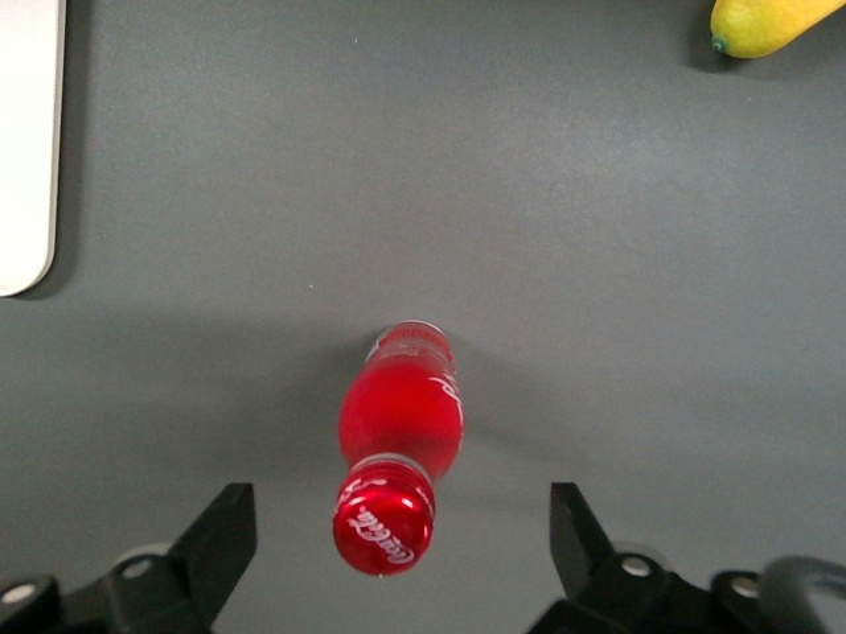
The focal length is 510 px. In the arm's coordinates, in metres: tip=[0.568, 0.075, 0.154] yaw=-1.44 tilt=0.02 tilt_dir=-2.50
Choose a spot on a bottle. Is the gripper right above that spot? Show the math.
Bottle: pixel (401, 422)
Going straight down, the gripper lands at: (397, 492)
Gap right in the picture ≈ 0.000 m
Gap up in the picture ≈ 0.014 m
Picture right, in the arm's axes = (cos(yaw), sin(yaw)) = (cos(-1.44), sin(-1.44)) = (0.130, -0.991)
Picture up, in the arm's axes = (-sin(yaw), cos(yaw)) = (0.991, 0.130)
Move = gap right × picture right + gap up × picture up = 0.000 × (0.130, -0.991) + 0.014 × (0.991, 0.130) = (0.014, 0.002) m
Goal = tip + move = (0.568, 0.075) + (0.014, 0.002) = (0.582, 0.077) m
Distance to move = √(0.014² + 0.002²) = 0.014 m
Lined up (within 0.02 m)? 0.014 < 0.02, so yes
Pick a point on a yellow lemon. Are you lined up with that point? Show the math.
Yellow lemon: pixel (747, 27)
Going straight down, the gripper lands at: (397, 492)
Gap right in the picture ≈ 0.177 m
Gap up in the picture ≈ 0.182 m
Picture right, in the arm's axes = (cos(yaw), sin(yaw)) = (cos(-1.44), sin(-1.44)) = (0.130, -0.991)
Picture up, in the arm's axes = (-sin(yaw), cos(yaw)) = (0.991, 0.130)
Move = gap right × picture right + gap up × picture up = 0.177 × (0.130, -0.991) + 0.182 × (0.991, 0.130) = (0.203, -0.152) m
Goal = tip + move = (0.568, 0.075) + (0.203, -0.152) = (0.771, -0.077) m
Distance to move = √(0.203² + (-0.152)²) = 0.254 m
Lined up (within 0.02 m)? 0.254 ≥ 0.02, so no
